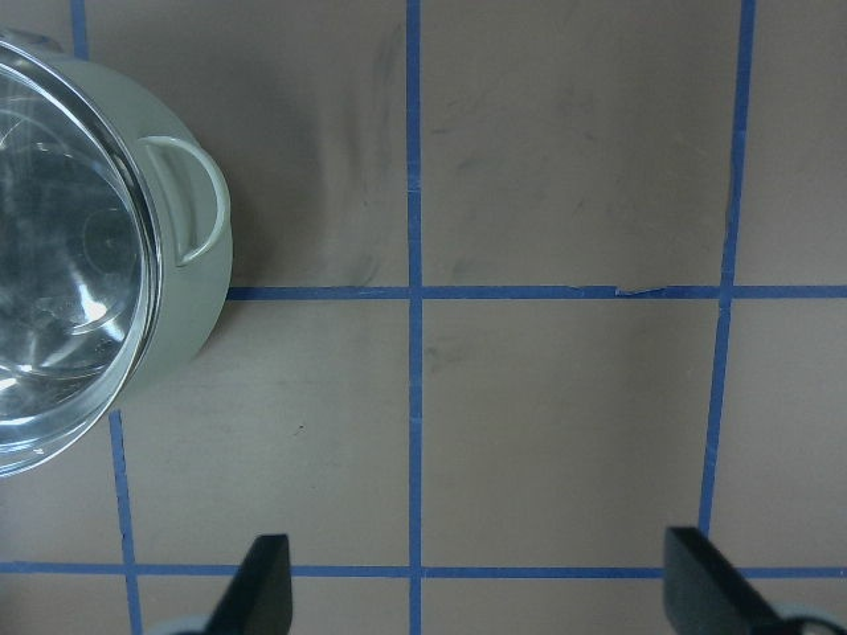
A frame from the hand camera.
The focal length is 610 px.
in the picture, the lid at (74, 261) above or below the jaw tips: above
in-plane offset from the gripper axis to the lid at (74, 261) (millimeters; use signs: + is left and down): [262, -73]
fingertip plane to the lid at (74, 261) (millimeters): 280
